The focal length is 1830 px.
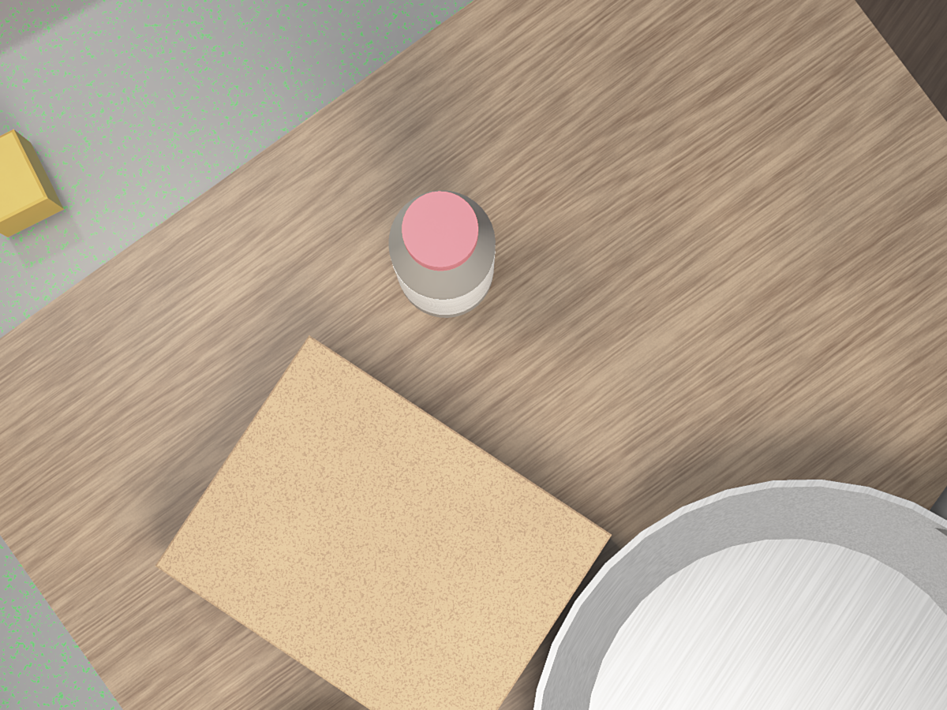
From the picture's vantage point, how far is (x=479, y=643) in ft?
2.620

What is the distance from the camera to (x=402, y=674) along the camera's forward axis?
798 millimetres

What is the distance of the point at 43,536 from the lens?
2.775ft

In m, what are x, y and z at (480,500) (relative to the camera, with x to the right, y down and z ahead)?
(0.003, 0.064, 0.803)

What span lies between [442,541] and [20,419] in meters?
0.209

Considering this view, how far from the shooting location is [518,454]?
848 mm

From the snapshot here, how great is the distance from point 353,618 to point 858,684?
0.233 metres

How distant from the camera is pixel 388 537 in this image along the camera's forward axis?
2.632 ft

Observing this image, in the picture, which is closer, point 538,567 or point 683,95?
point 538,567

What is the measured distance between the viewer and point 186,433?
84.9 cm

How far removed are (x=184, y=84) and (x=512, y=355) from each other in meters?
0.200

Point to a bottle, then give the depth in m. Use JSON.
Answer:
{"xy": [443, 252], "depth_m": 0.720}

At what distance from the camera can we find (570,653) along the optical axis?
809mm

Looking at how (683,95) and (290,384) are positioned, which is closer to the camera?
(290,384)

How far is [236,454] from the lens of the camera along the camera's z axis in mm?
805

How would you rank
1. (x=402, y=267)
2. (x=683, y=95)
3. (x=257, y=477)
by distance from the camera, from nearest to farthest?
(x=402, y=267) → (x=257, y=477) → (x=683, y=95)

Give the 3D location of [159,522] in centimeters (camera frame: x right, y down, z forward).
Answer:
(-14.5, 7.7, 84.6)

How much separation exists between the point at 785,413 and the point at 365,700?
23.3cm
